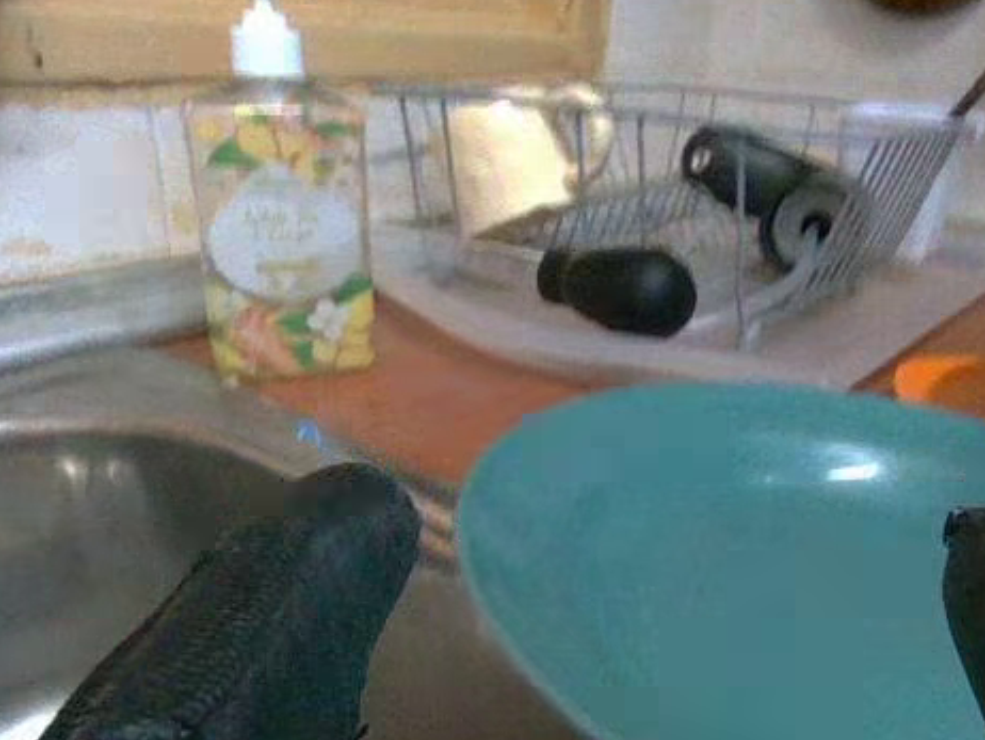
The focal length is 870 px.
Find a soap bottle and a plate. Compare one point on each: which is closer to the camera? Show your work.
Soap bottle: pixel (276, 139), depth: about 36.1 cm
Plate: pixel (706, 564), depth: about 25.2 cm
Compare the depths: 25.2 < 36.1
Closer: plate
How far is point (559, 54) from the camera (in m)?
0.679
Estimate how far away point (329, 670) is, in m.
0.077
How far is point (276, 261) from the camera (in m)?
0.379
